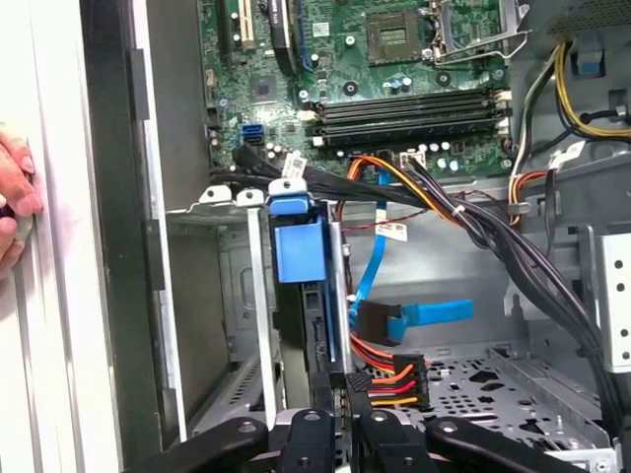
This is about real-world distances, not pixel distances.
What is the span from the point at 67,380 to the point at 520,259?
38.6cm

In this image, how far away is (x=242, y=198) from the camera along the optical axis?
181mm

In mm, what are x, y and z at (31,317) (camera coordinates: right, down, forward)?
(-259, 71, 356)

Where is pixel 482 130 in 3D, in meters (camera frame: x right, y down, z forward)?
(0.137, -0.089, 0.314)

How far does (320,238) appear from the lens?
0.181m

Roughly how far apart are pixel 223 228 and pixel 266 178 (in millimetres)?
92

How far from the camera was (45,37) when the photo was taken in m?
0.351

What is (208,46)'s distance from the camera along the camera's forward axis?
32.4cm

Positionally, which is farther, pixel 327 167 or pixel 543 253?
pixel 327 167

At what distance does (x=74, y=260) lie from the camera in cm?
35.3

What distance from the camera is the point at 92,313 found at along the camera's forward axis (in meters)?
0.352

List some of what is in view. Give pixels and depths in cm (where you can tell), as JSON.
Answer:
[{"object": "blue data cable", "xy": [423, 315]}, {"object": "disk", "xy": [296, 258], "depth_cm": 18.1}]

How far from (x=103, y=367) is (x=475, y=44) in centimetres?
41.7

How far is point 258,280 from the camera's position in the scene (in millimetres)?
185

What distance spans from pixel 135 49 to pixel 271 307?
5.23 inches

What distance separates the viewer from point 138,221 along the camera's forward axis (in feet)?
0.552

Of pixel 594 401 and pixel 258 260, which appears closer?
pixel 258 260

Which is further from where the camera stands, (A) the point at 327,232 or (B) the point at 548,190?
(B) the point at 548,190
